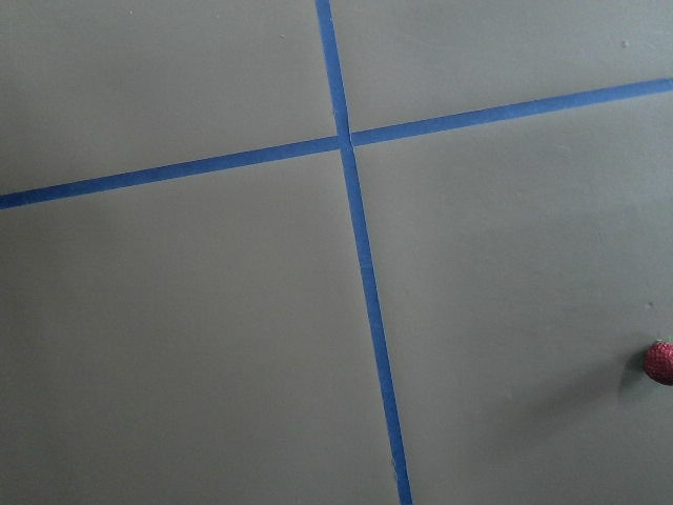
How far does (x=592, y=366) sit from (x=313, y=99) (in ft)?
0.948

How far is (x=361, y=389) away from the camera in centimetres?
37.6

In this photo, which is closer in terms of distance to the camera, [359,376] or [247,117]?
[247,117]

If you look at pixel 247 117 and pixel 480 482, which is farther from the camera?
pixel 480 482

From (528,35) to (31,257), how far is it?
1.294ft

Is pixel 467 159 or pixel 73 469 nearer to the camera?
pixel 467 159

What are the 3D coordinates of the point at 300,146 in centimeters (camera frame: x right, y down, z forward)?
(-2.7, -7.8, 35.3)

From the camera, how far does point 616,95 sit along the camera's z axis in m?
0.347

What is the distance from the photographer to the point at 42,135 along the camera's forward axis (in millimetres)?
352

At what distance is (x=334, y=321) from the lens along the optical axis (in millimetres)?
369

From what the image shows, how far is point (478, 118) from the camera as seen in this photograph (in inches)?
13.75

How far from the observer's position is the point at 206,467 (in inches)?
15.12

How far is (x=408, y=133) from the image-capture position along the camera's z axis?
35.1cm

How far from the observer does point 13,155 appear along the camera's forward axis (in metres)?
0.354

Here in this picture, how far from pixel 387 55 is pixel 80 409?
1.155ft

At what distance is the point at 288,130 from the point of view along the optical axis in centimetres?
35.1

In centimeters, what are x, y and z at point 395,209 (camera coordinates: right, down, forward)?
(4.3, -3.3, 35.8)

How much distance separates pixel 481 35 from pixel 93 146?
0.287 meters

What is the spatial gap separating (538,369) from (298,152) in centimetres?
24.4

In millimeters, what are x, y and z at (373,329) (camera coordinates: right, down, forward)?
(28, 56, 370)

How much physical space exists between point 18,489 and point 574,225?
0.477 meters
